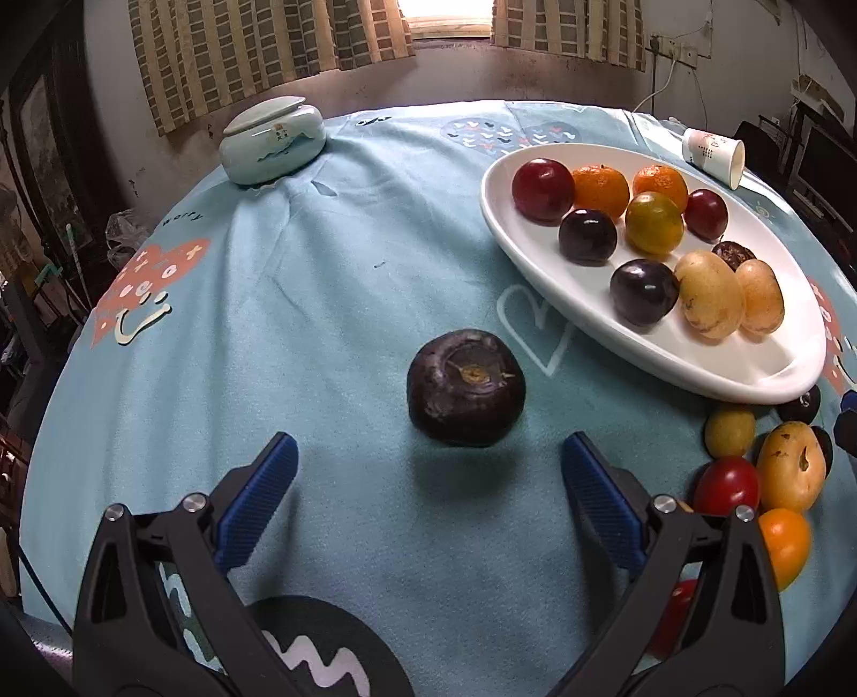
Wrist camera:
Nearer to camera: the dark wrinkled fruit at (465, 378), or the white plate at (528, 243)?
The dark wrinkled fruit
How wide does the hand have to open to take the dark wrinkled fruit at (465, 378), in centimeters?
4.3 cm
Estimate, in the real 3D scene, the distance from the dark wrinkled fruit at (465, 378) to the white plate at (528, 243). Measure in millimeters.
102 mm
